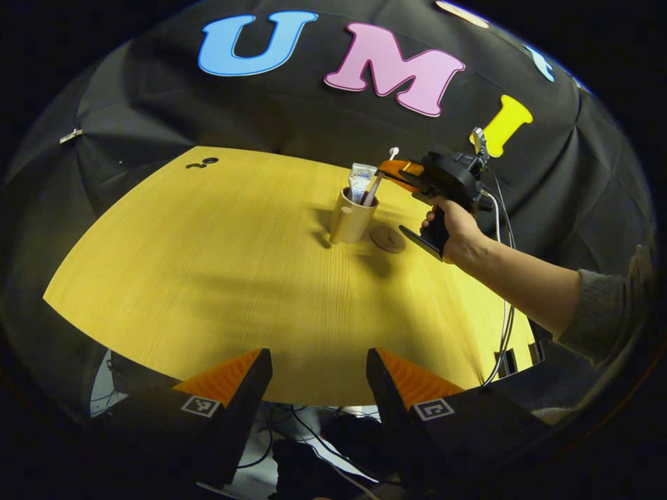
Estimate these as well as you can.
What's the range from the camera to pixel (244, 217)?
427 millimeters
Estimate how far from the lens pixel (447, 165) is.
253 millimeters
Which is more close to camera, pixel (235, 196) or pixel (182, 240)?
Pixel (182, 240)
